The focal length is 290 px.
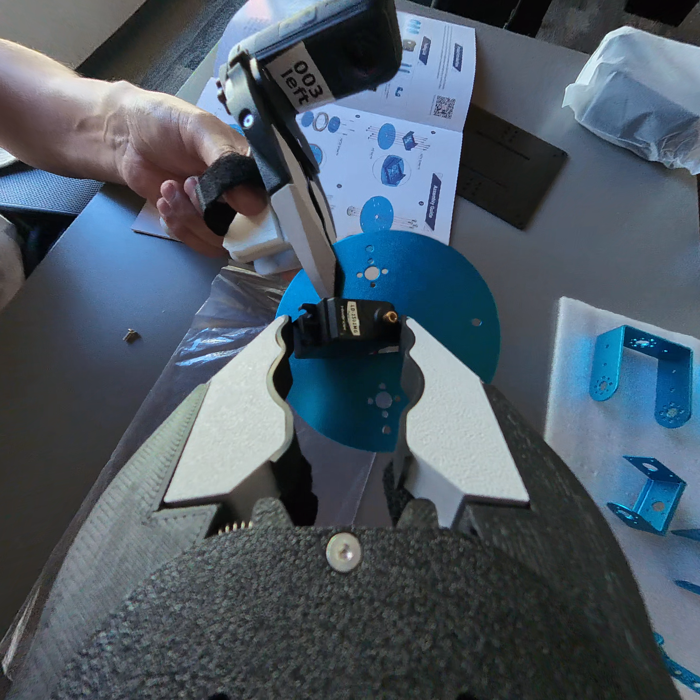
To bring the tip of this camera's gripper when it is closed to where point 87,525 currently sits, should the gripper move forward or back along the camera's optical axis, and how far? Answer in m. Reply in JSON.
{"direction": "back", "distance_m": 0.095}

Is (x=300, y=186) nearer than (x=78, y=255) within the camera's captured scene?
Yes

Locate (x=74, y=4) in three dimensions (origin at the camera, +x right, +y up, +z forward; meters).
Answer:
(-1.134, 1.423, 1.211)

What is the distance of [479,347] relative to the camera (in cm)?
14.0

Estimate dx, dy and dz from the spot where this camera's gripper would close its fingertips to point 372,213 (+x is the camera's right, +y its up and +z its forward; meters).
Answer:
(0.023, 0.120, 0.137)

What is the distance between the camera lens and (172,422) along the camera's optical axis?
0.08m

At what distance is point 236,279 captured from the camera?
0.26 m

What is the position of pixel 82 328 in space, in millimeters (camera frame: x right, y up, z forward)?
(-213, 17, 234)

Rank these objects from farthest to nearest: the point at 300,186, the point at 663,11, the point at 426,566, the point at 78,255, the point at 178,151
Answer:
the point at 663,11 → the point at 78,255 → the point at 178,151 → the point at 300,186 → the point at 426,566

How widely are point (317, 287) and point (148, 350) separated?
163mm

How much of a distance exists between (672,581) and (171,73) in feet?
7.08

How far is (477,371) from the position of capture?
0.14 meters

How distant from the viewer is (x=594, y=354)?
25.3 centimetres

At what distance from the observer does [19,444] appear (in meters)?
0.20

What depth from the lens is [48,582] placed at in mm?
183

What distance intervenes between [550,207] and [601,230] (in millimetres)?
56

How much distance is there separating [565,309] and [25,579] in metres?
0.44

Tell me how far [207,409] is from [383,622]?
0.213 ft

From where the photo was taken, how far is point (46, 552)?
0.19 m

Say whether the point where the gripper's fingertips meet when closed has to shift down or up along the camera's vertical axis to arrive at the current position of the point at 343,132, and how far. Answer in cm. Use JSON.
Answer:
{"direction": "up", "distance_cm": 21.8}

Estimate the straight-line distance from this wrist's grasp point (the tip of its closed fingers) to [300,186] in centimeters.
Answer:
7.8

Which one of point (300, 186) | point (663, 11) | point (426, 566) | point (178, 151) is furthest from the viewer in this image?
point (663, 11)

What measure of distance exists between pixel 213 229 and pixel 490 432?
0.582ft

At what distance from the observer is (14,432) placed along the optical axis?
0.21 m

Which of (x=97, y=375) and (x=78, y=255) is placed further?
(x=78, y=255)

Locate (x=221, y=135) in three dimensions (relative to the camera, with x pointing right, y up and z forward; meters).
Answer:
(-0.075, 0.125, 0.171)
